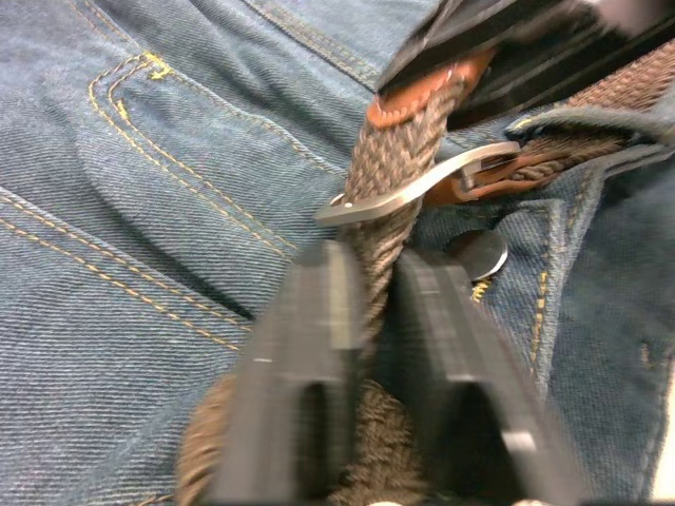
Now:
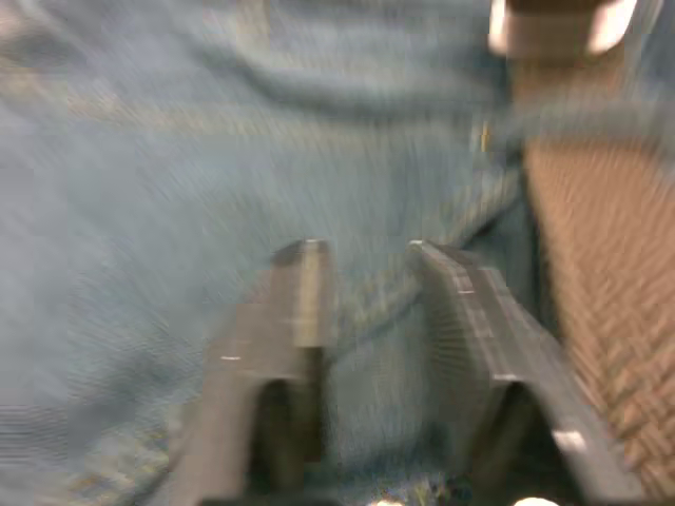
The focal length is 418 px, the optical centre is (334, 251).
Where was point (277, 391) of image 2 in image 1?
on the gripper
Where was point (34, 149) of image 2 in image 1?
out of view
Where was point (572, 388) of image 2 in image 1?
on the gripper
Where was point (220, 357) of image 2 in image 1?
on the gripper
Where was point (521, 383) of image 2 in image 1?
on the gripper
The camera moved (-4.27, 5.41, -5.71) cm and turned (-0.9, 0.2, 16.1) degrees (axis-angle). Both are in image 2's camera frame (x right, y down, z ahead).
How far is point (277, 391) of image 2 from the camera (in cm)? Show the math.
Same point in image 1: it moves with the camera, so can't triangulate
Depth ~ 6.1 cm
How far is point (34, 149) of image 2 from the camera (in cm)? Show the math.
Same point in image 1: out of view, so can't triangulate
Depth ~ 15.9 cm
